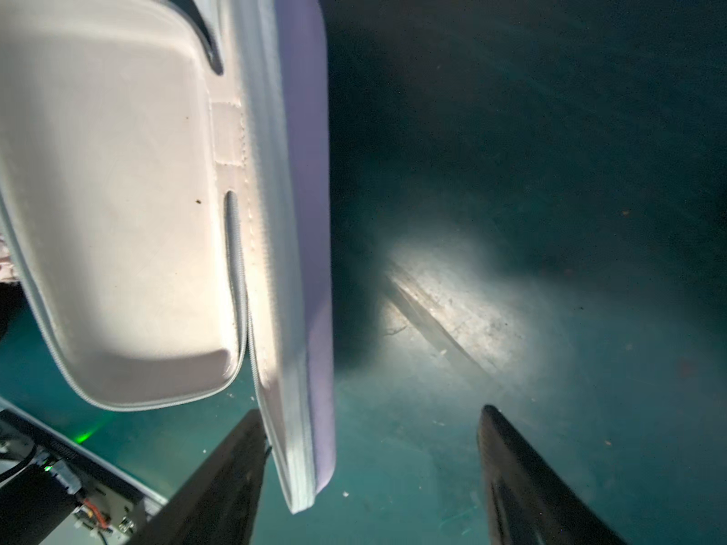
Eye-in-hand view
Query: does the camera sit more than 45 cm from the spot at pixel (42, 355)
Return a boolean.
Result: False
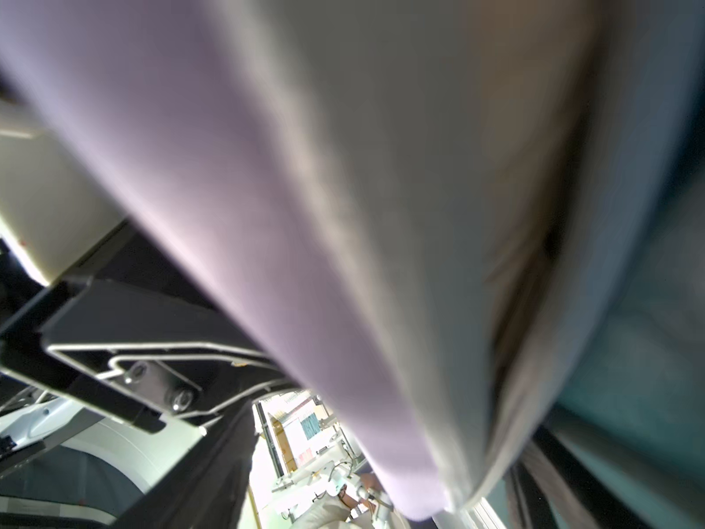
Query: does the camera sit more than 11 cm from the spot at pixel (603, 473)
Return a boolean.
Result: False
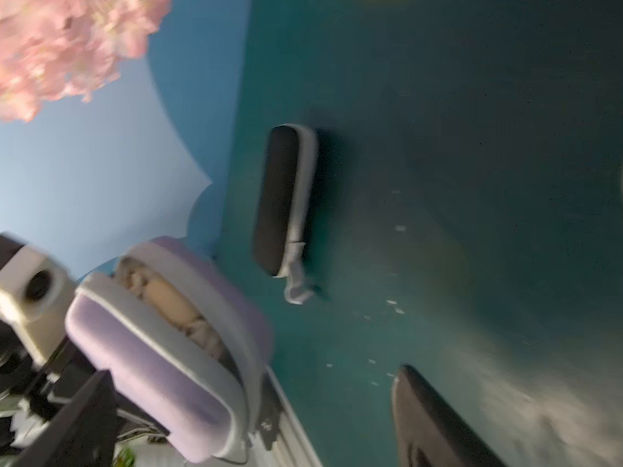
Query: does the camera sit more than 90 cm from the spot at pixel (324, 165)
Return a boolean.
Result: False
